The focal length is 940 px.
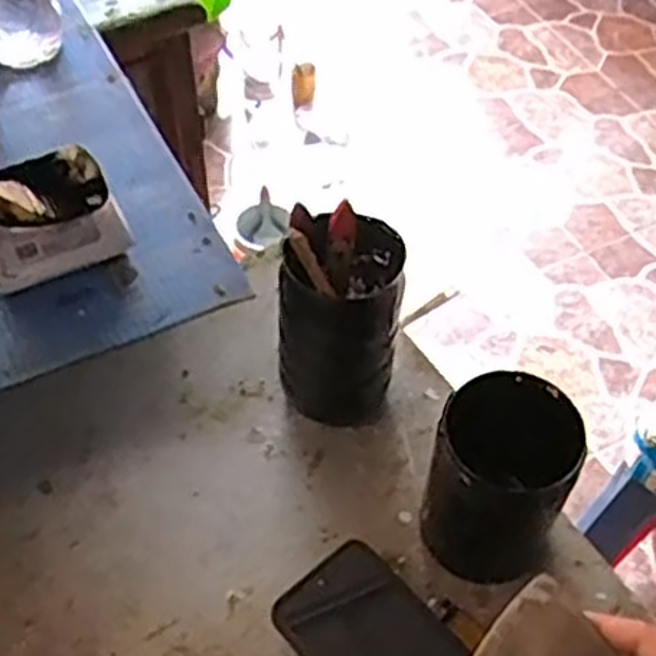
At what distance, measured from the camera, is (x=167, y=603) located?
0.628 metres

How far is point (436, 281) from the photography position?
1.880 m

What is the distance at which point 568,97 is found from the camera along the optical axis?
225.5 cm

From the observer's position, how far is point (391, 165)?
212.2 centimetres

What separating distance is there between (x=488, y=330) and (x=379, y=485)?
1.133 meters

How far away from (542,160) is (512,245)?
0.959 ft

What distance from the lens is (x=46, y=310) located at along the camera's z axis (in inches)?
23.57

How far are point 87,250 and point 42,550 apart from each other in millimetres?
207

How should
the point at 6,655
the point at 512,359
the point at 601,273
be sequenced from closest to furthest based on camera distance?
1. the point at 6,655
2. the point at 512,359
3. the point at 601,273

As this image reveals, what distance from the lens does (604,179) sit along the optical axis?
2080 millimetres

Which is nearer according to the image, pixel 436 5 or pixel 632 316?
pixel 632 316

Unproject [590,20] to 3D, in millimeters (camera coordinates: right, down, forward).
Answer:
(689, -806, 2459)

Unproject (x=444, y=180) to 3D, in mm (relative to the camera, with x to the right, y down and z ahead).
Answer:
(262, -330, 2112)

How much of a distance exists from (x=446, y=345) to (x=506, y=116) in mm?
715

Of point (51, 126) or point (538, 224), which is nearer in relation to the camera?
point (51, 126)

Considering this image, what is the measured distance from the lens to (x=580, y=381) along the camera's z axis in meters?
1.728

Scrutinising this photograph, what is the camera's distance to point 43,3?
70.7 centimetres

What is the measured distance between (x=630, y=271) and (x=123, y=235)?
1532 millimetres

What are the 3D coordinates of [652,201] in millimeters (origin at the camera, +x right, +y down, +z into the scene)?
(706, -276, 2044)

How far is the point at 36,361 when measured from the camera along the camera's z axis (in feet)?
1.894

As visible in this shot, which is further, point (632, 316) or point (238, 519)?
point (632, 316)

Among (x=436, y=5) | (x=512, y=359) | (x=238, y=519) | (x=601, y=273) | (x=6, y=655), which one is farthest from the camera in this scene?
(x=436, y=5)

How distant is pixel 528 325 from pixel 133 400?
4.013 ft
